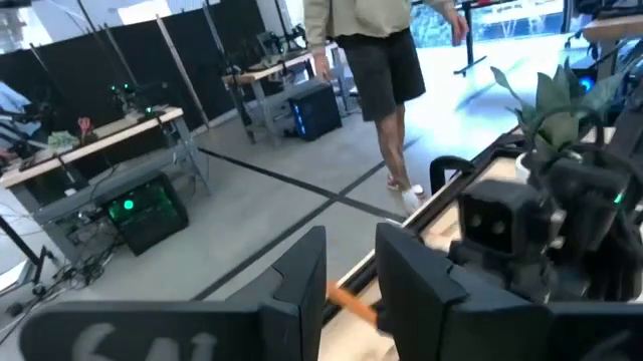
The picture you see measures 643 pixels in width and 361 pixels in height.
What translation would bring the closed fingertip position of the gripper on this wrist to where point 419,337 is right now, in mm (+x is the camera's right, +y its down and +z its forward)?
(11, 15, -38)

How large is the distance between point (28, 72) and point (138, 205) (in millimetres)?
1676

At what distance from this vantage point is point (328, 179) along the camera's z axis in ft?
8.742

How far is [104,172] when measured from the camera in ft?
8.493

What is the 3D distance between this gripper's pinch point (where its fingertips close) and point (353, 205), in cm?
214.3

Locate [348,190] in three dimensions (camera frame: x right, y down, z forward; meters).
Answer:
(0.182, 0.048, 2.434)

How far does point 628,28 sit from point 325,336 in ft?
6.385

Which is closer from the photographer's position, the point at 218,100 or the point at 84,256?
the point at 84,256

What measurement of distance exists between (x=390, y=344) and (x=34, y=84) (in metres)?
3.726

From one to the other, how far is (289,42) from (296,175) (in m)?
1.784

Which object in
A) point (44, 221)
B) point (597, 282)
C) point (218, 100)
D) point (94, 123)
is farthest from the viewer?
point (218, 100)

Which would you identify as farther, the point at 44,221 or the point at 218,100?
the point at 218,100

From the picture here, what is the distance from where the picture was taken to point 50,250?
103.63 inches

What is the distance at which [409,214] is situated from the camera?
78.08 inches

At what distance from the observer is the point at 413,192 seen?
2046mm

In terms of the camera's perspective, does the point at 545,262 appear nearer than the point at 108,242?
Yes

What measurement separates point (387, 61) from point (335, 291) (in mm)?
1657

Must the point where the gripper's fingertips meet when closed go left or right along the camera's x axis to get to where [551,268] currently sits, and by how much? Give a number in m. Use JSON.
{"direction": "right", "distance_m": 0.161}

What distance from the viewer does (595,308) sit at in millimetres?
35

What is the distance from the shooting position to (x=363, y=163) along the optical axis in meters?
2.732

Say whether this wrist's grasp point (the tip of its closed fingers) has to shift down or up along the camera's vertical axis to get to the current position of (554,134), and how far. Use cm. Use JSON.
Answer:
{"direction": "up", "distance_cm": 9.0}

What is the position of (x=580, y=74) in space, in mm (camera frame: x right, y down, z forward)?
(1636, -695, 2051)

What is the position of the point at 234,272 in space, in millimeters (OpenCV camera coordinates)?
(-534, 533, 1950)

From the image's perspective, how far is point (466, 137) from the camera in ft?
8.743

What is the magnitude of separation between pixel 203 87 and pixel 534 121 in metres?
4.452

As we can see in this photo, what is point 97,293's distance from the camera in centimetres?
215.0

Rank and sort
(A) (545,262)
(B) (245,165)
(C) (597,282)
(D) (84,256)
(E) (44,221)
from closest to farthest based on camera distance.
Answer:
(A) (545,262) → (C) (597,282) → (E) (44,221) → (D) (84,256) → (B) (245,165)
